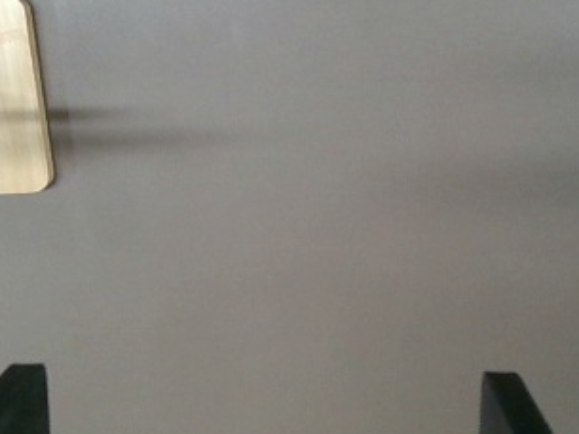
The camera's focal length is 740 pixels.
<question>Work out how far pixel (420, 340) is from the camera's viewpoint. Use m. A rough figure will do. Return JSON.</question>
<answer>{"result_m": 0.64}</answer>
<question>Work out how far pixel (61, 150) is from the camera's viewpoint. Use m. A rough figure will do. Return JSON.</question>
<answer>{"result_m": 0.61}</answer>
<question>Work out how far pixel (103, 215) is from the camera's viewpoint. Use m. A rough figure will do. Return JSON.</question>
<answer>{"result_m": 0.63}</answer>
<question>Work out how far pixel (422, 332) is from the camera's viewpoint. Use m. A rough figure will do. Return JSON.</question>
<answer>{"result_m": 0.64}</answer>
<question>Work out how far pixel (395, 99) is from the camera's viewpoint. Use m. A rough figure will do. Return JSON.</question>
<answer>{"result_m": 0.58}</answer>
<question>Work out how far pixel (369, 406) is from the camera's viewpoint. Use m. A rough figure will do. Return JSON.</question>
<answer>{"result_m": 0.66}</answer>
